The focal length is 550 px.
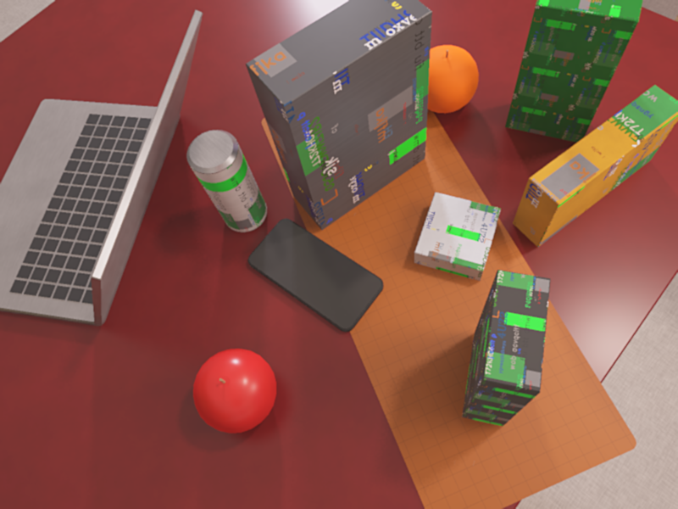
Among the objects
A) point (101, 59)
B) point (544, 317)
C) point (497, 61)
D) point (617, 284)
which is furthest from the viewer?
point (101, 59)

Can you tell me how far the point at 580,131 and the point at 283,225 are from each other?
0.364 meters

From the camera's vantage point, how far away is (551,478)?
0.510 metres

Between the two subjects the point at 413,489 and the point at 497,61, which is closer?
the point at 413,489

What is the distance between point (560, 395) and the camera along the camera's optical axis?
1.769ft

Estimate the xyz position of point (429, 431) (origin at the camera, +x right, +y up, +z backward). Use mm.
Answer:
(89, -173, -539)

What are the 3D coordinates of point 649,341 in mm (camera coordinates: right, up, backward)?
(772, -216, -1366)

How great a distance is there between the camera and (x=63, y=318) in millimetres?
626

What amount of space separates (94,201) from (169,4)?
1.174 feet

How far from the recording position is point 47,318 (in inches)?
25.11

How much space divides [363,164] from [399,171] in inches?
3.13

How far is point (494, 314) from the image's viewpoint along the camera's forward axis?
0.409 metres

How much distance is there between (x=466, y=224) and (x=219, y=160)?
26.9 centimetres

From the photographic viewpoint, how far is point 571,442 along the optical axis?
52.0 cm

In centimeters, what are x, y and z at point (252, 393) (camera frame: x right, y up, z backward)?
(-8.0, -12.8, -50.9)

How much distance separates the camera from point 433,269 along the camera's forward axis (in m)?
0.611

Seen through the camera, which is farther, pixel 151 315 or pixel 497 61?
pixel 497 61

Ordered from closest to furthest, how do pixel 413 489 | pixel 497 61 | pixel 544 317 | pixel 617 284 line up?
pixel 544 317
pixel 413 489
pixel 617 284
pixel 497 61

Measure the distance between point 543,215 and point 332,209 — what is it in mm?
226

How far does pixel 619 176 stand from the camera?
59.5 centimetres

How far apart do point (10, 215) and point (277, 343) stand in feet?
1.282

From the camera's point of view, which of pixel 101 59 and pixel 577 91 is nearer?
pixel 577 91

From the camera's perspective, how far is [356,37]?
47.2 centimetres
